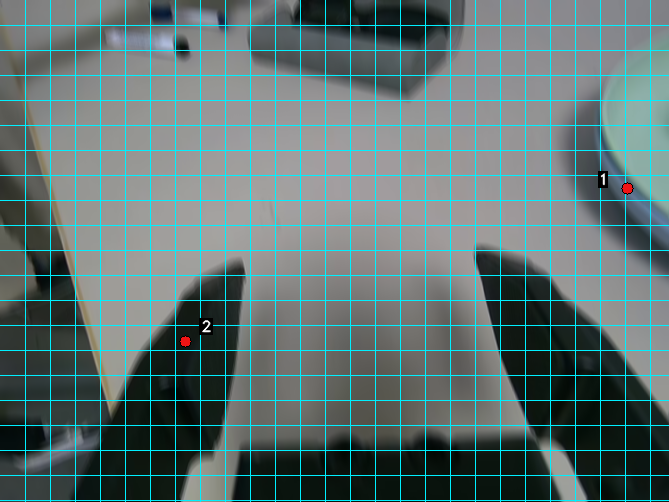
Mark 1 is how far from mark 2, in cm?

19.6

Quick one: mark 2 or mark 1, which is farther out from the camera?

mark 1

